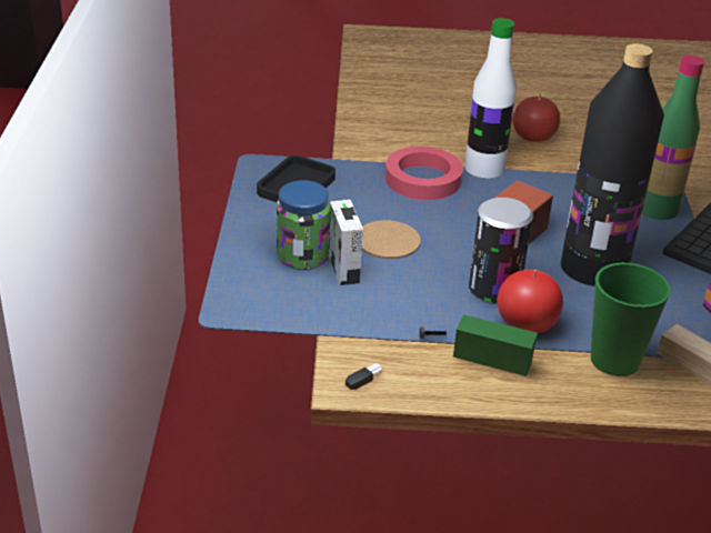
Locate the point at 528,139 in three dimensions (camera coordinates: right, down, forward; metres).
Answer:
(0.266, -0.196, 1.753)

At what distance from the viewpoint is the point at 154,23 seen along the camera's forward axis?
77.25 inches

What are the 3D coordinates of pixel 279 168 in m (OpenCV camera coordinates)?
(-0.111, -0.143, 1.645)

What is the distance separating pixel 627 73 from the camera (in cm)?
132.5

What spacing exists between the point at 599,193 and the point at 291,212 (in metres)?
0.379

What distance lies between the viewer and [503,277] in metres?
1.396

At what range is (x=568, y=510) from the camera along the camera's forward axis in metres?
2.090

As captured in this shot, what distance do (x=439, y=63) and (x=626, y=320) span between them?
844mm

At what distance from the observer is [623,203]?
1392 mm

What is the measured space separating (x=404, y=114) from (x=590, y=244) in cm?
49.8

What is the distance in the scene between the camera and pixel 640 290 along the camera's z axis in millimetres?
1323

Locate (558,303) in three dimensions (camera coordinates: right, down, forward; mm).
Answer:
(240, 44, 1346)

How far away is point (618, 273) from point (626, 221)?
0.116 meters

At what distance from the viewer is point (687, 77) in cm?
149.1

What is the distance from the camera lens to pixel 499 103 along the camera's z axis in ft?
5.257

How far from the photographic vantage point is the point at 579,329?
1.393 meters
